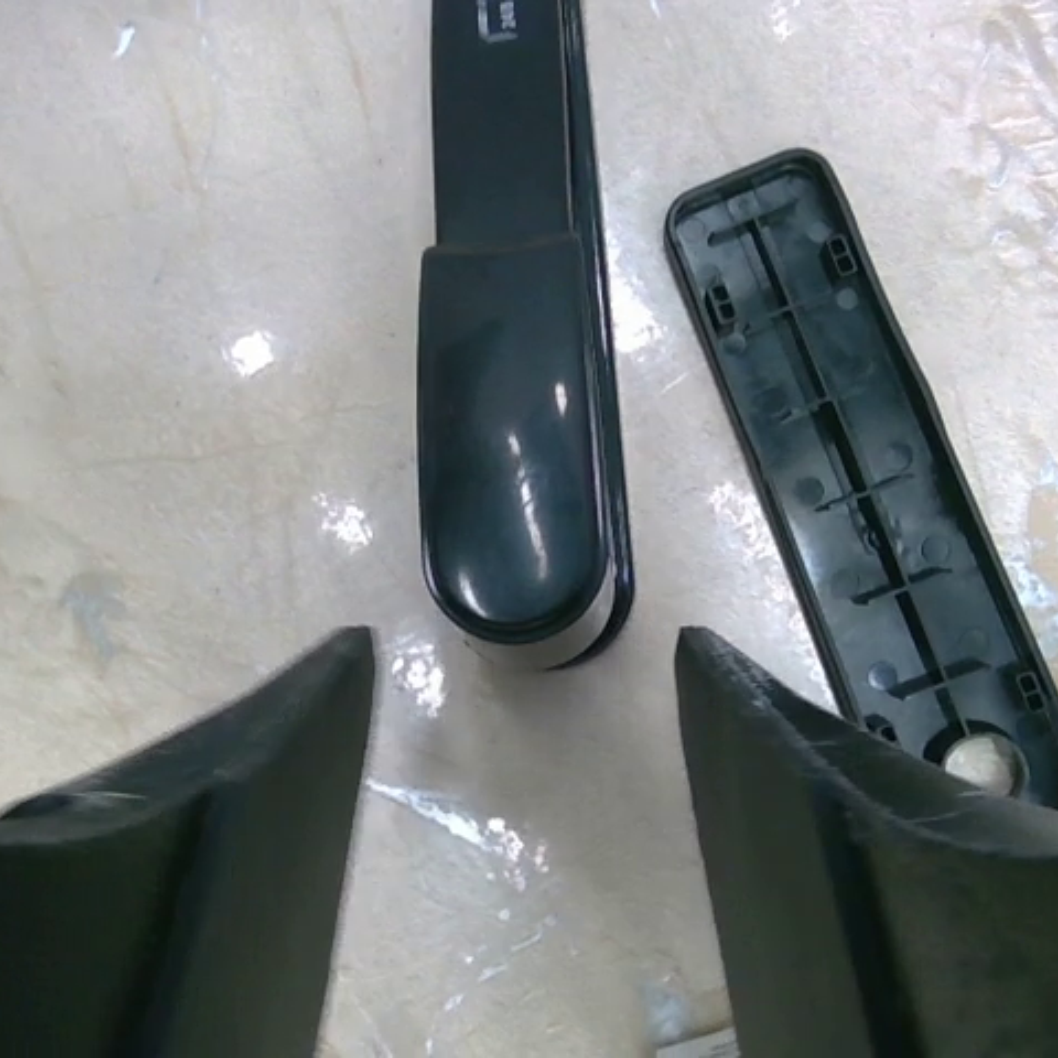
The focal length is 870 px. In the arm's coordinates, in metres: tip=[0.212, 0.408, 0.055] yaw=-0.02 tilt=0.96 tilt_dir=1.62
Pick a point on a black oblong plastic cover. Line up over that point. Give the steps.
Black oblong plastic cover: at (510, 490)
Going straight down, the gripper lands at: (522, 646)
Error right in the image ≈ 0.002 m
Error up in the image ≈ 0.023 m
Image right, in the arm's axes = (cos(yaw), sin(yaw)) = (cos(-0.02), sin(-0.02)) = (1.000, -0.020)
Image up, in the arm's axes = (-sin(yaw), cos(yaw)) = (0.020, 1.000)
Move = error right × image right + error up × image up = 0.002 × (1.000, -0.020) + 0.023 × (0.020, 1.000) = (0.002, 0.023) m
Goal = tip + move = (0.212, 0.408) + (0.002, 0.023) = (0.214, 0.431) m
Length of the move = √(0.002² + 0.023²) = 0.023 m
Lined up already (within 0.02 m)? 0.023 ≥ 0.02, so no
